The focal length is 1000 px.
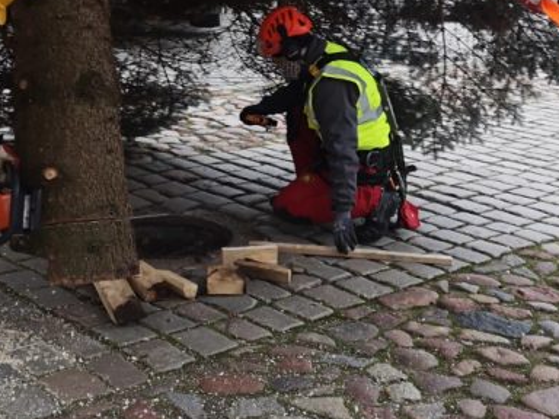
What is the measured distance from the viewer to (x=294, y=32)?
17.9ft

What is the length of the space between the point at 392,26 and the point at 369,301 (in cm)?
176

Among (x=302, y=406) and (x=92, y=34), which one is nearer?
(x=302, y=406)

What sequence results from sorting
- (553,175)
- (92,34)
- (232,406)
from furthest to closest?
(553,175) > (92,34) > (232,406)

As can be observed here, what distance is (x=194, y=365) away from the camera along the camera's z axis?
412 cm

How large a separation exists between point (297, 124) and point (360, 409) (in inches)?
101

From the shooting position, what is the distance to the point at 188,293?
15.5ft

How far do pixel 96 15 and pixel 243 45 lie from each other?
1869mm

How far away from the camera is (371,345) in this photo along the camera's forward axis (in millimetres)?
4429

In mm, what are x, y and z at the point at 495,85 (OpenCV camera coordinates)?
(1257, -728, 5841)

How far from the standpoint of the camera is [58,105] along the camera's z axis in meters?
4.66

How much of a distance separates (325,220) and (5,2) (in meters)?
2.78

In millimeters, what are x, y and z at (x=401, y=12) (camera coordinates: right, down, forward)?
(697, -1132, 5692)

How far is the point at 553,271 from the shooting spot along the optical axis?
552cm

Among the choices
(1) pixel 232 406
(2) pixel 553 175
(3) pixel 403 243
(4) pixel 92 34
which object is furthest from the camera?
(2) pixel 553 175

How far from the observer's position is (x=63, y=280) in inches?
186

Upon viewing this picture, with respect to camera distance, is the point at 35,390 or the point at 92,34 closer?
the point at 35,390

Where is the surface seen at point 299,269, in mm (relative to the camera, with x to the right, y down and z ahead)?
(100, 309, 5292)

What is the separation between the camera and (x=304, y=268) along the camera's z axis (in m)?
5.31

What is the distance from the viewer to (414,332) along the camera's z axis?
15.1ft

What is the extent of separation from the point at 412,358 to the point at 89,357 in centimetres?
135

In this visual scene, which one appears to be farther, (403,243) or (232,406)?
(403,243)

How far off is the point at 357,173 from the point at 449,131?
43.3 inches
